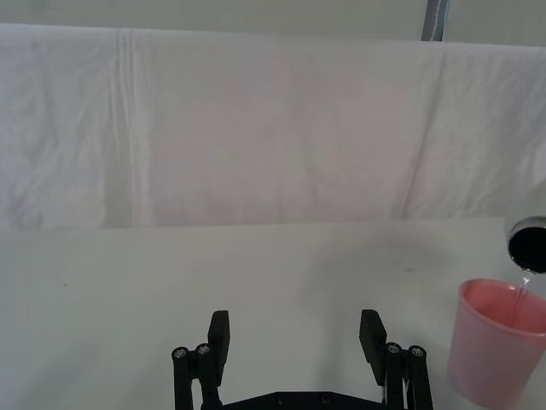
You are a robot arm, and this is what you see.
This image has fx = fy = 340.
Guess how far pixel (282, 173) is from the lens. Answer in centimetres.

about 59.8 cm

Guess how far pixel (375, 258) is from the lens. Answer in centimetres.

about 49.0 cm

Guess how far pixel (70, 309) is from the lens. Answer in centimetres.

about 37.8 cm

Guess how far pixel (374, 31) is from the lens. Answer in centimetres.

about 62.5 cm

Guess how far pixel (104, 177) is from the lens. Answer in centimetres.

about 56.5 cm

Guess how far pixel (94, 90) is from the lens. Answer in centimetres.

about 50.5 cm

